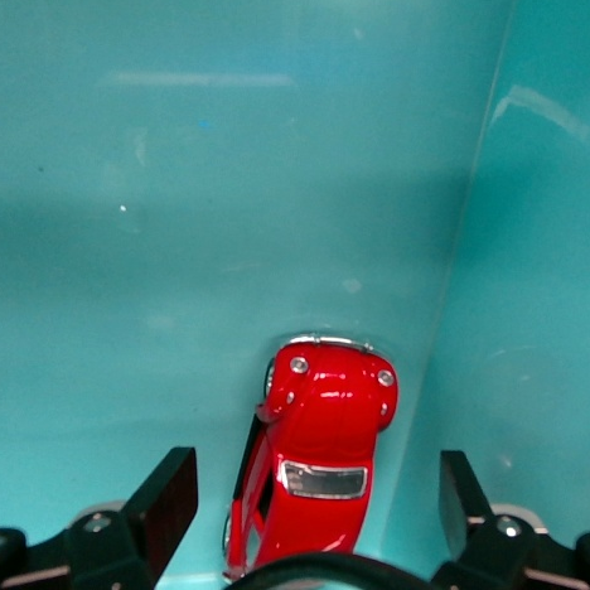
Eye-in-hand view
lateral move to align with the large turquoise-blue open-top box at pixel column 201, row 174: 0.035 m left
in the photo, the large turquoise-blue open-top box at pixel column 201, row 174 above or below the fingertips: above
